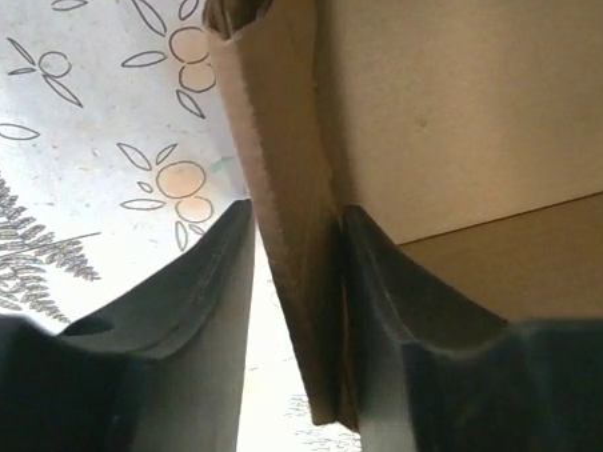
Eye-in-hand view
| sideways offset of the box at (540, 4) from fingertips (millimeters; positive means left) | -57 |
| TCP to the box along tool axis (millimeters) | 31 |
